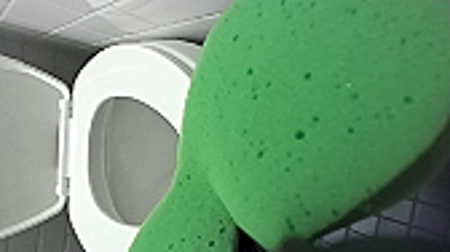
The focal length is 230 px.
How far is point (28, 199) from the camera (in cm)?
47.7
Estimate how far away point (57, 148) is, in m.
0.507
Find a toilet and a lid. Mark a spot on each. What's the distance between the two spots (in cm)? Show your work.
Toilet: at (89, 138), depth ≈ 47.8 cm
Lid: at (36, 100), depth ≈ 48.8 cm
Difference in the image plane ≈ 14.3 cm
Depth difference = 48.8 - 47.8 = 1.0 cm
Total distance = √(difference in the image plane² + depth difference²) = √(14.3² + 1.0²) = 14.3 cm
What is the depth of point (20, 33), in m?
0.598
